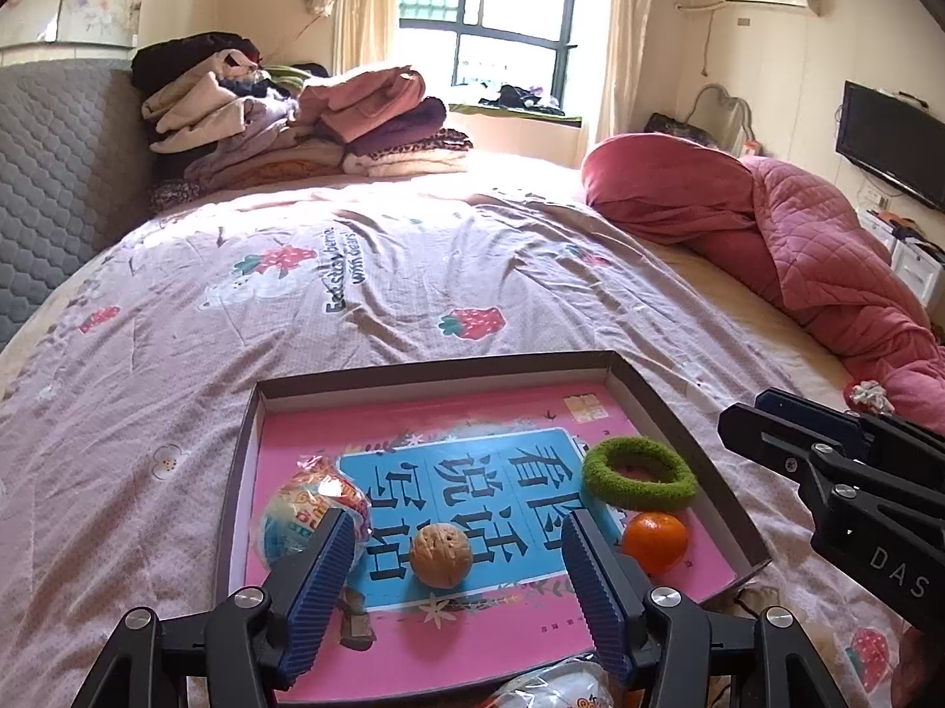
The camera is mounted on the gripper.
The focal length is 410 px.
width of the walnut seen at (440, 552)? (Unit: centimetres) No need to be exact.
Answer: 3 centimetres
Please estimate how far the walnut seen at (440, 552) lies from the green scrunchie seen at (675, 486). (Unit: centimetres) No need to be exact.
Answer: 15 centimetres
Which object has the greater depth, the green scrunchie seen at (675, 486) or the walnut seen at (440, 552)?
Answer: the green scrunchie
